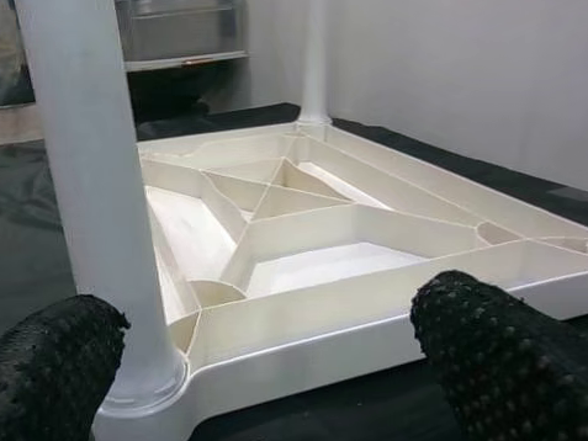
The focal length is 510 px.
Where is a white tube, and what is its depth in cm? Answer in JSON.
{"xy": [67, 10], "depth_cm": 16.8}
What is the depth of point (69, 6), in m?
0.168
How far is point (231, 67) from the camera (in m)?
1.233
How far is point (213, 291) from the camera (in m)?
0.325
